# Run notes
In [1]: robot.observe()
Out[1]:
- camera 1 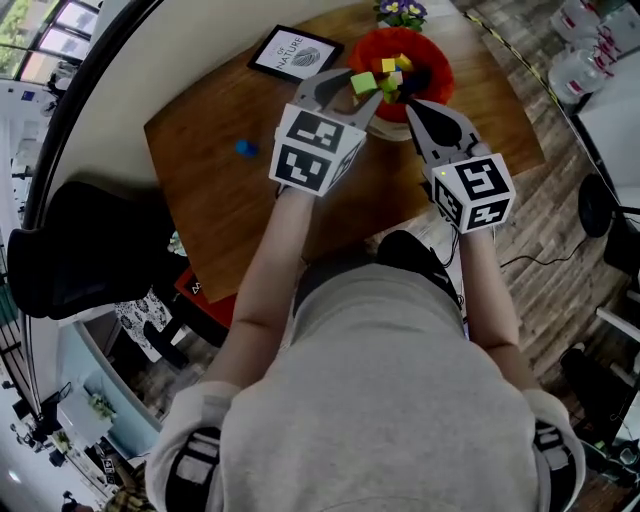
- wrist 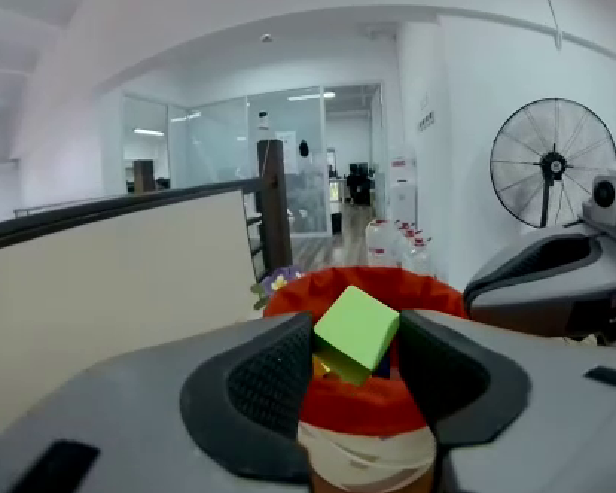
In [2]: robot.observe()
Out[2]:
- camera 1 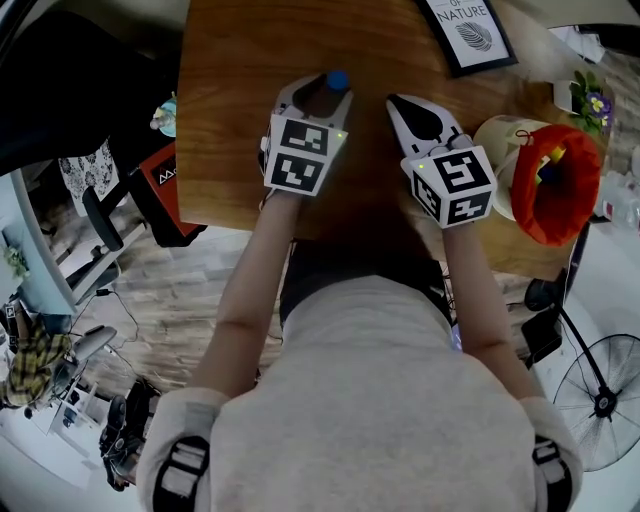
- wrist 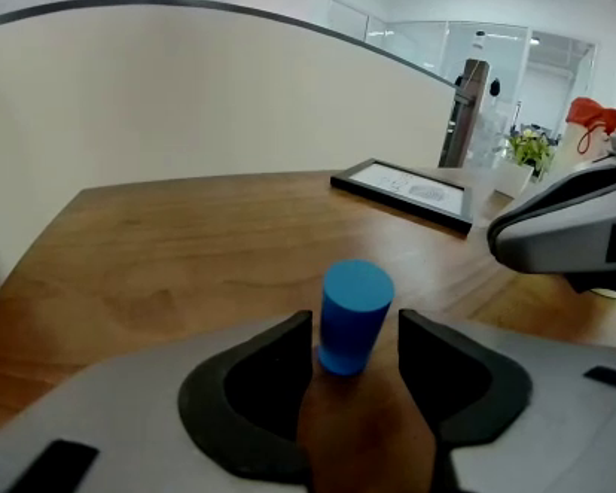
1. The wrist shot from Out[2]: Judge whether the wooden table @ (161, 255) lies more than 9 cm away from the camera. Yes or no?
Yes.
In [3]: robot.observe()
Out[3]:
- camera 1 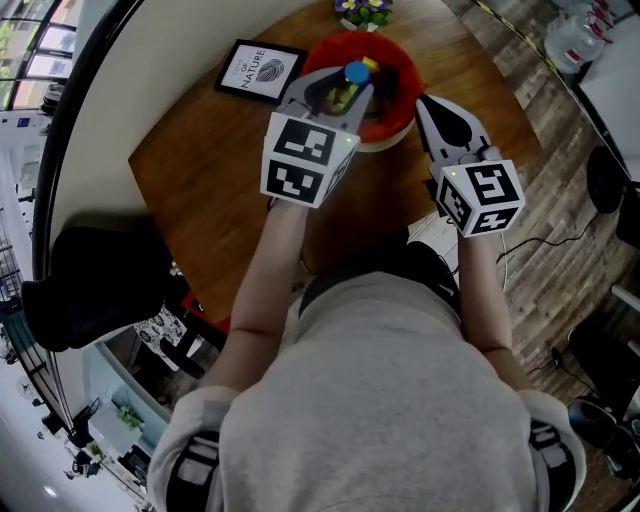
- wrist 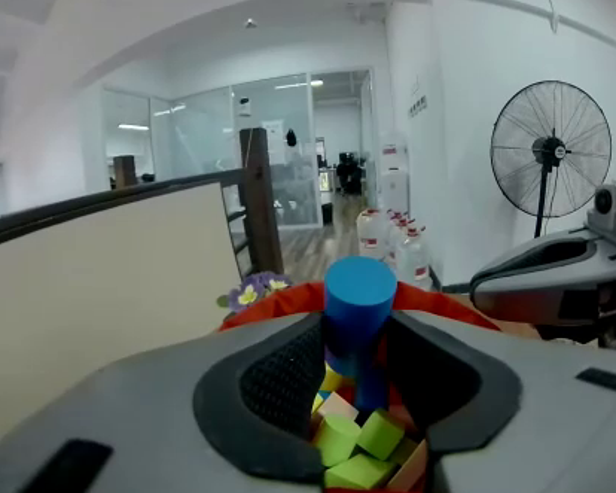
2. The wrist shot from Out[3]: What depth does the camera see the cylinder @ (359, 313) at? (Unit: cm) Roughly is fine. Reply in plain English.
The cylinder @ (359, 313) sits 10 cm from the camera.
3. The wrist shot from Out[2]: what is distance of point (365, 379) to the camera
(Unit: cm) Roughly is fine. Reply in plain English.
The z-distance from the camera to point (365, 379) is 12 cm.
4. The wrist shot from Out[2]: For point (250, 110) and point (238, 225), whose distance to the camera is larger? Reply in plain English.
Measured from the camera, the farther of point (250, 110) and point (238, 225) is point (250, 110).
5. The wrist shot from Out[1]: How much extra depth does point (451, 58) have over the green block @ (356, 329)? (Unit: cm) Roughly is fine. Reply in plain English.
The range offset of point (451, 58) beyond the green block @ (356, 329) is 82 cm.
